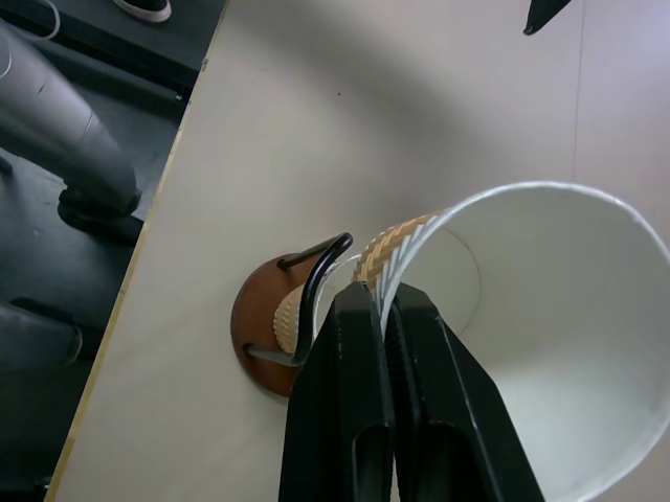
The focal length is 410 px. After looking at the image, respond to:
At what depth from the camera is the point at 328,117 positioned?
341 mm

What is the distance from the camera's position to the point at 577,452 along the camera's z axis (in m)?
0.091

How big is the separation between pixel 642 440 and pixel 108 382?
0.265 metres

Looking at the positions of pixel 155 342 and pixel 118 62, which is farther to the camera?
pixel 118 62

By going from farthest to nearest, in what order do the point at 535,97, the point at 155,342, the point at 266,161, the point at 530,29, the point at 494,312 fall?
the point at 535,97 → the point at 266,161 → the point at 155,342 → the point at 530,29 → the point at 494,312

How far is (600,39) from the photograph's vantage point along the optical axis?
51.5 centimetres

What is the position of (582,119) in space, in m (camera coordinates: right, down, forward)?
(0.294, -0.153, 0.477)

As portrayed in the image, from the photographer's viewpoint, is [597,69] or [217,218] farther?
[597,69]

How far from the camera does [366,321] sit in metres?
0.070

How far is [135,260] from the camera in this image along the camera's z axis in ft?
0.881

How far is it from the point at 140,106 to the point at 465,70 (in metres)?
0.844

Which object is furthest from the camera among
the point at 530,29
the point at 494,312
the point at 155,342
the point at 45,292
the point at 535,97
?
the point at 45,292

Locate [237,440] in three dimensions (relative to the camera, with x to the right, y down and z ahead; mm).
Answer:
(-63, 129, 278)

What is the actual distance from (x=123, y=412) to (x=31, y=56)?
0.335 m

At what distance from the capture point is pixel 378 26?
1.230 ft

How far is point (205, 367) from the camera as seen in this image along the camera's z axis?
27.7cm

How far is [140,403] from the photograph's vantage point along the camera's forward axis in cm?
25.8

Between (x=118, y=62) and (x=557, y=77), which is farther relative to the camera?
(x=118, y=62)

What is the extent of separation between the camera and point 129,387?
0.256m

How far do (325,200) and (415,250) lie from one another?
25.5 centimetres

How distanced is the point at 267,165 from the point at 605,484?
0.908 feet

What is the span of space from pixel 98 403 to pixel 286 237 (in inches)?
6.37

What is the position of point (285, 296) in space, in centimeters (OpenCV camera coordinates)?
(-3.3, 3.4, 30.3)
